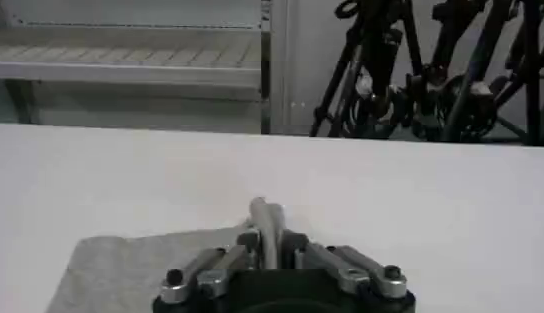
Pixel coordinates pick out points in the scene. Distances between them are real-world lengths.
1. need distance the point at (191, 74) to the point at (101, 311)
Best guess: 61.0 centimeters.
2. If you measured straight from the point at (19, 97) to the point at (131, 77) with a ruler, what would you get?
My estimate is 73.7 centimeters.
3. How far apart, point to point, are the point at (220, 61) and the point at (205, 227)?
About 61.6 centimeters.
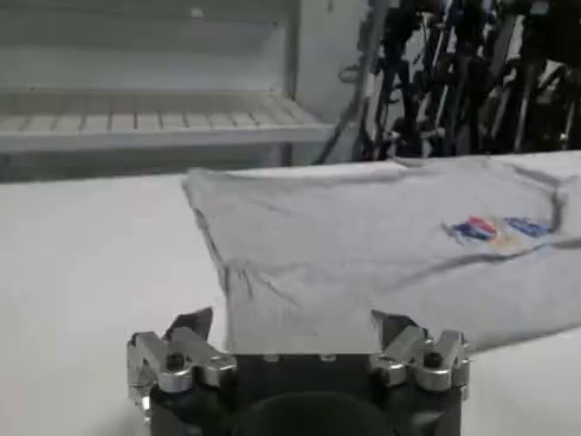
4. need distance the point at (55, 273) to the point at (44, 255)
Best guess: 3.2 centimeters.
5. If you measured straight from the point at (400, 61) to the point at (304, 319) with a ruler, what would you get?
My estimate is 105.3 centimeters.
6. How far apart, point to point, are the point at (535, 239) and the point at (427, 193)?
About 13.9 centimeters.
